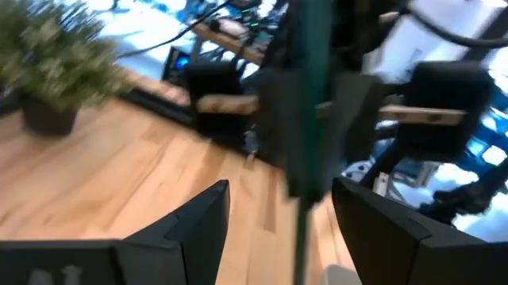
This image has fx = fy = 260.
Horizontally, the potted plant is offset from the gripper to the left.
To be level with the potted plant, the gripper must still advance 23.4 centimeters.
The gripper-frame vertical offset from the gripper line to the potted plant comes out to 3.4 centimeters up.
